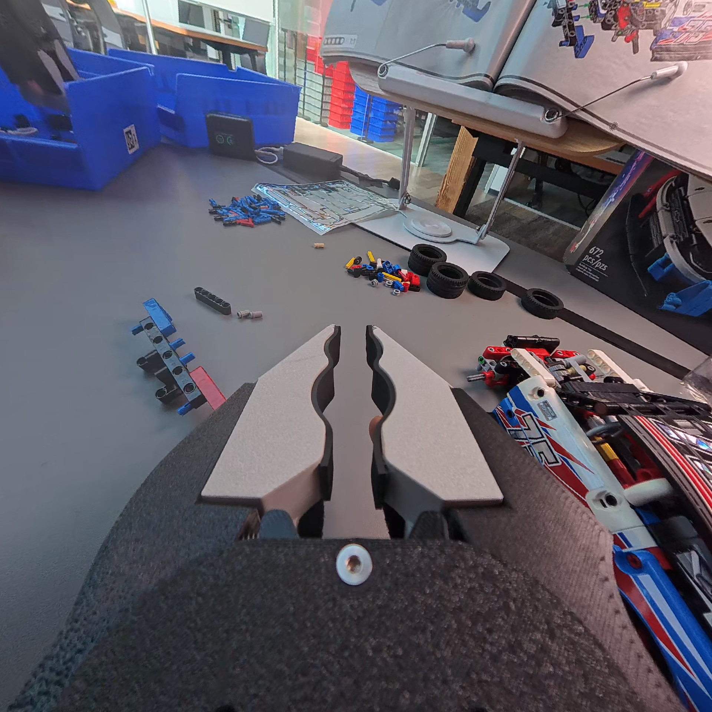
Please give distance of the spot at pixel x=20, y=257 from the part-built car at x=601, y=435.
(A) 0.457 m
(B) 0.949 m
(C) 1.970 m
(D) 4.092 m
A

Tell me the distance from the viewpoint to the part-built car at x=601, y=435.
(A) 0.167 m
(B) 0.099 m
A

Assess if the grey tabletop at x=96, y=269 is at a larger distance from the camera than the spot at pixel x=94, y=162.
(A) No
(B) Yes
A

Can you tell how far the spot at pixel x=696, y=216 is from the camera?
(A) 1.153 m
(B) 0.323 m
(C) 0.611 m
B

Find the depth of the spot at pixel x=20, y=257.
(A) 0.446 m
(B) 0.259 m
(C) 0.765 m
B

